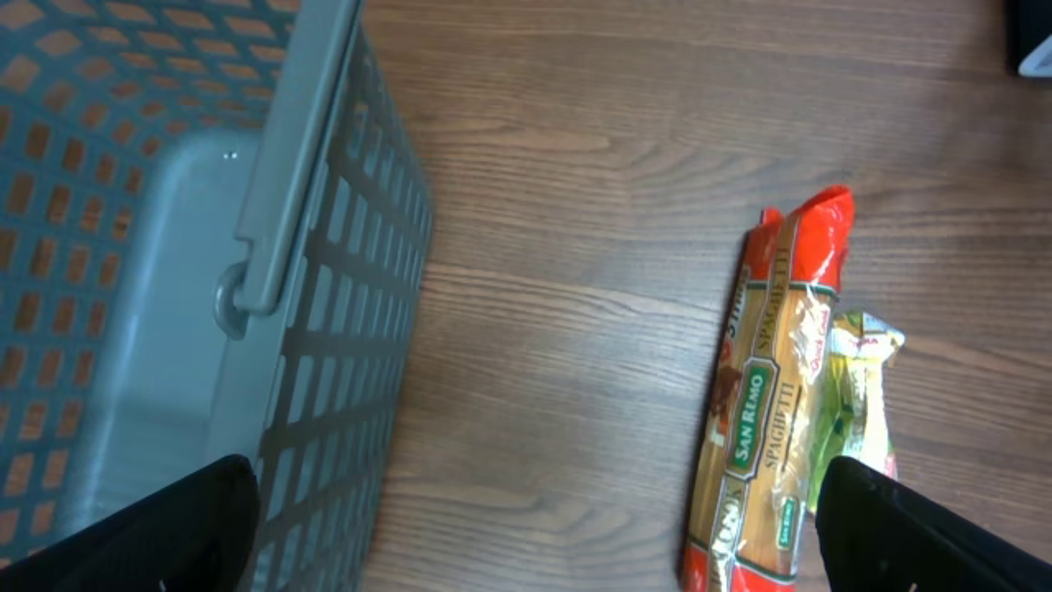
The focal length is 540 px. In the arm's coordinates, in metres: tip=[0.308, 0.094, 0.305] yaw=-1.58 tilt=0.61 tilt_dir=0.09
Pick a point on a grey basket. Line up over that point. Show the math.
Grey basket: at (217, 203)
Spot straight below the gripper: (557, 404)
Offset right in the picture ≈ -0.285 m
Offset up in the picture ≈ 0.162 m
Picture right, in the arm's axes = (cos(yaw), sin(yaw)) = (cos(-1.58), sin(-1.58)) = (-0.009, -1.000)
Picture up, in the arm's axes = (-sin(yaw), cos(yaw)) = (1.000, -0.009)
Move = offset right × picture right + offset up × picture up = -0.285 × (-0.009, -1.000) + 0.162 × (1.000, -0.009) = (0.165, 0.284) m
Target = tip + move = (0.308, 0.094) + (0.165, 0.284) = (0.473, 0.378) m
Distance to move = √(0.165² + 0.284²) = 0.328 m
Already lined up (within 0.02 m)? 0.328 ≥ 0.02, so no
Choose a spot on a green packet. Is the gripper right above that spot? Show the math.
Green packet: at (852, 436)
Spot straight below the gripper: (557, 404)
Offset right in the picture ≈ 0.187 m
Offset up in the picture ≈ -0.016 m
Picture right, in the arm's axes = (cos(yaw), sin(yaw)) = (cos(-1.58), sin(-1.58)) = (-0.009, -1.000)
Picture up, in the arm's axes = (-sin(yaw), cos(yaw)) = (1.000, -0.009)
Move = offset right × picture right + offset up × picture up = 0.187 × (-0.009, -1.000) + (-0.016) × (1.000, -0.009) = (-0.018, -0.187) m
Target = tip + move = (0.308, 0.094) + (-0.018, -0.187) = (0.290, -0.093) m
Distance to move = √((-0.018)² + (-0.187)²) = 0.188 m
Lined up (within 0.02 m)? 0.188 ≥ 0.02, so no
